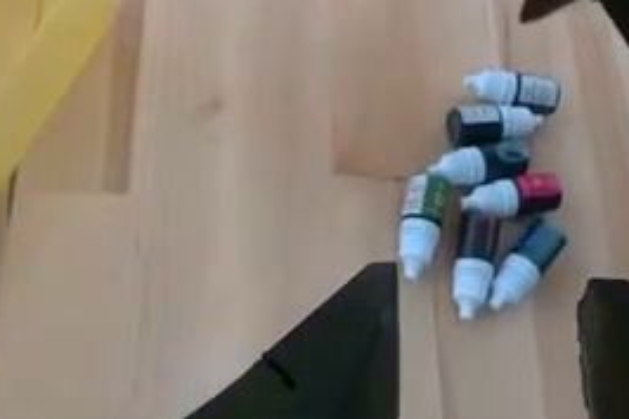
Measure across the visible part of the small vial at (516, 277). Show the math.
True size ≈ 4.9 cm
Opposite edges: (493, 309), (555, 225)
Apparent size = √((555 − 493)² + (309 − 225)²) = 104 px
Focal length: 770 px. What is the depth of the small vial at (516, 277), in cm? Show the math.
Depth = focal length × true size / apparent size = 770 × 4.9 / 104 = 36.3 cm
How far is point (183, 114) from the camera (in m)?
0.343
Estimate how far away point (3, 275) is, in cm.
29.6
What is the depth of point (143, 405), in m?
0.291
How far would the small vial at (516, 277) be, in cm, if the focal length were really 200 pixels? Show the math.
Depth = focal length × true size / apparent size = 200 × 4.9 / 104 = 9.4 cm
